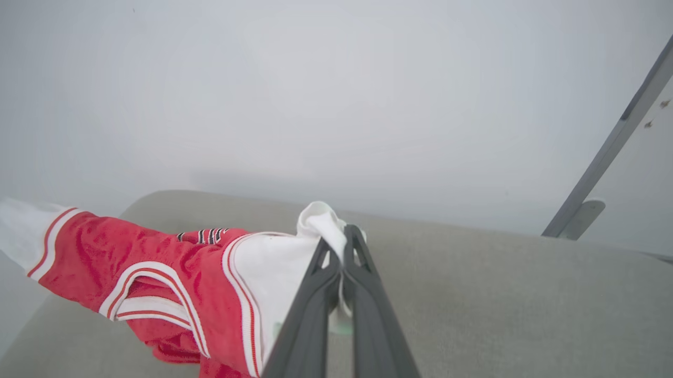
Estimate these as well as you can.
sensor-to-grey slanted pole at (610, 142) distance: 37.7 cm.
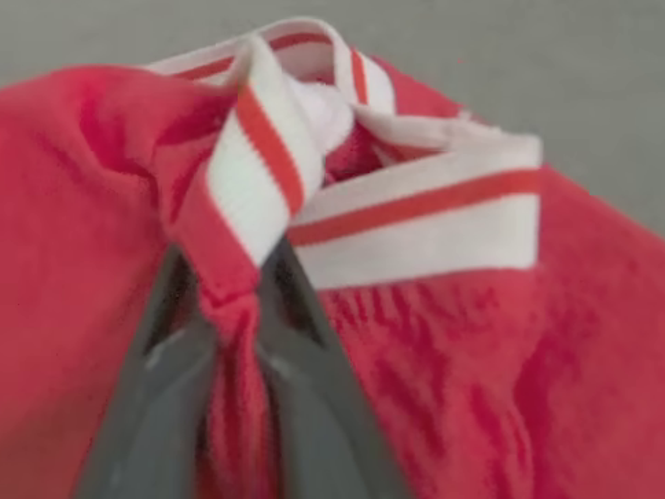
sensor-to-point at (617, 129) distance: 38.4 cm.
